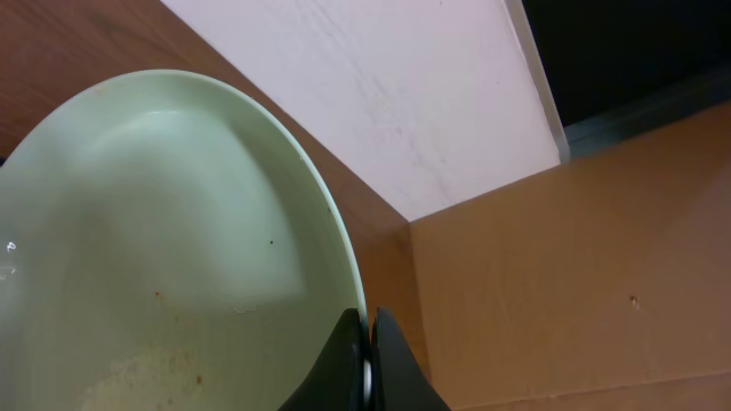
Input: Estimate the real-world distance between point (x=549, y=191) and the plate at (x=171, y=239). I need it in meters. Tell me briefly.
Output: Best guess: 0.781 meters.
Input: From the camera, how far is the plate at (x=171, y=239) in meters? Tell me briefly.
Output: Close to 0.122 meters.
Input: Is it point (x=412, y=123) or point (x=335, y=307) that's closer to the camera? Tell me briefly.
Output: That would be point (x=335, y=307).
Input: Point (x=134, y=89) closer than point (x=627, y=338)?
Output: Yep.
